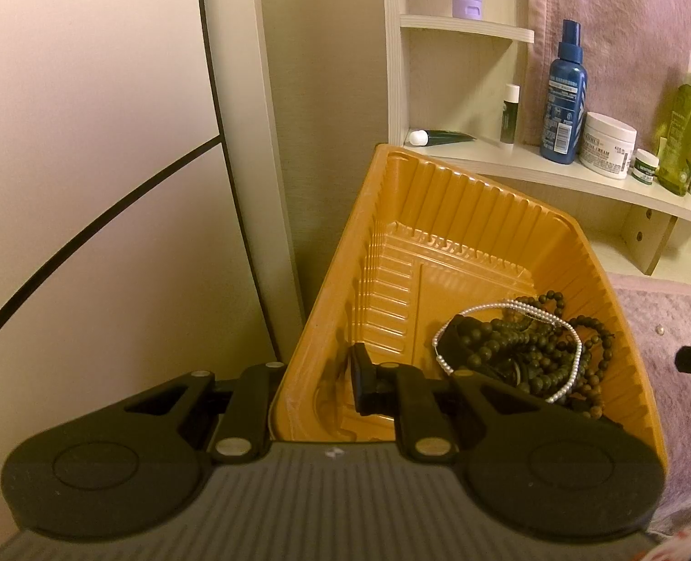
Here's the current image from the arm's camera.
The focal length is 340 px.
Input: Is the spot at (114,98) located more distant from the camera compared to the blue spray bottle at pixel (564,97)? Reply YES or NO.
Output: NO
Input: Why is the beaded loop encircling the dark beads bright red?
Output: The beaded loop is not red; it is a pearly white colour.
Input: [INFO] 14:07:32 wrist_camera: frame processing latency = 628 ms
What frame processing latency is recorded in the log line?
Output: The recorded frame processing latency is 628 ms.
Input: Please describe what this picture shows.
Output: The picture shows a black gripper in front of an orange plastic tray holding dark and white strings of beads, with toiletries on a pale shelf behind it.
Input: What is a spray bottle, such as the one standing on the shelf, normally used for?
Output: A spray bottle is normally used to dispense liquid as a fine mist.
Input: From where this photo was taken, how far away is the white cream jar at pixel (610,145)?
Output: 9.8 inches
